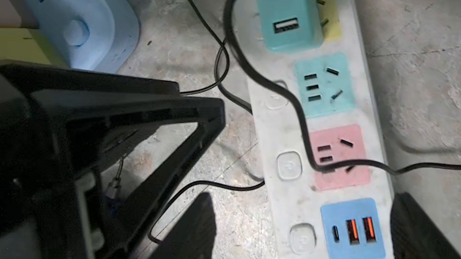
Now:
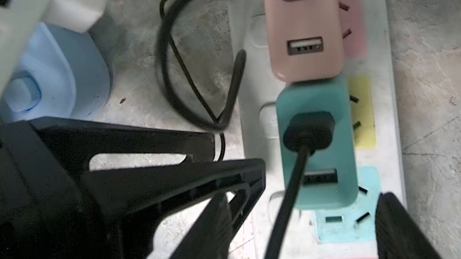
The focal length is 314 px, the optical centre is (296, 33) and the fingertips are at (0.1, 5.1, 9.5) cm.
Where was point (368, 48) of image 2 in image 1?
out of view
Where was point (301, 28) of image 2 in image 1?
out of view
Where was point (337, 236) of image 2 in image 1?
[318, 111]
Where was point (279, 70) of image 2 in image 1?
out of view
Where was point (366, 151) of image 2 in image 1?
[334, 41]
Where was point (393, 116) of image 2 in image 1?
[353, 11]
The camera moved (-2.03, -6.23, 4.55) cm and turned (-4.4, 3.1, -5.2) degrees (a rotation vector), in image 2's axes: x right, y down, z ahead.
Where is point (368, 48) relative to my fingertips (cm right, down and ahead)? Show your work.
Match in image 1: out of view, so can't triangulate
Depth by eye ≈ 15.0 cm
Right of the camera = (x - centre x) · depth / focal length = (368 - 296) · 15.0 / 314 = 3.4 cm
Down from the camera = (y - centre y) · depth / focal length = (48 - 33) · 15.0 / 314 = 0.7 cm
From the fingertips = (right, down, depth) - fingertips = (3.4, 0.7, 15.0) - (0.1, 5.1, 9.5) = (3.3, -4.4, 5.5) cm
If I closed now, would that point be between the fingertips? no
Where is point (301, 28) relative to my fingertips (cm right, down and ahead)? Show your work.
Match in image 1: out of view, so can't triangulate
Depth by eye ≈ 10.7 cm
Right of the camera = (x - centre x) · depth / focal length = (301 - 296) · 10.7 / 314 = 0.2 cm
Down from the camera = (y - centre y) · depth / focal length = (28 - 33) · 10.7 / 314 = -0.2 cm
From the fingertips = (right, down, depth) - fingertips = (0.2, -0.2, 10.7) - (0.1, 5.1, 9.5) = (0.1, -5.3, 1.2) cm
If I closed now, would that point be between the fingertips? no
